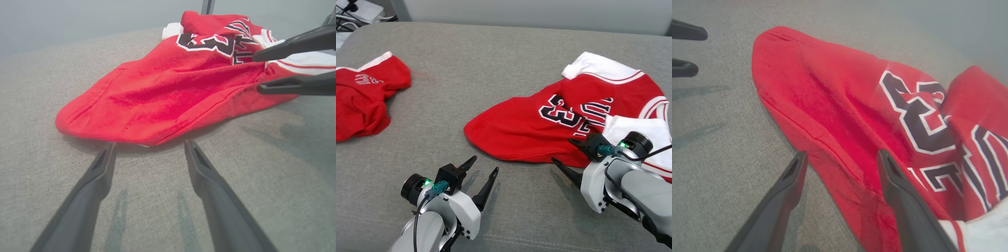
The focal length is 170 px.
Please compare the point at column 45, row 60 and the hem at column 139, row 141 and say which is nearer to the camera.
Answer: Of the point at column 45, row 60 and the hem at column 139, row 141, the one in front from the camera's view is the hem at column 139, row 141.
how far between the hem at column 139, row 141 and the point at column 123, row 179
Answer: The direct distance between the hem at column 139, row 141 and the point at column 123, row 179 works out to 1.4 inches.
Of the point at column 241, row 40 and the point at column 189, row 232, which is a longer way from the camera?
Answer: Seen from the camera, of the point at column 241, row 40 and the point at column 189, row 232 the further one is the point at column 241, row 40.
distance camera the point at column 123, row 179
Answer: The point at column 123, row 179 lies at roughly 5.7 inches from the camera.
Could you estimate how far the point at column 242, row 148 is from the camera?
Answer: The camera is separated from the point at column 242, row 148 by 6.9 inches.
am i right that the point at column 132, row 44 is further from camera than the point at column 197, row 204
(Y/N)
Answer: Y
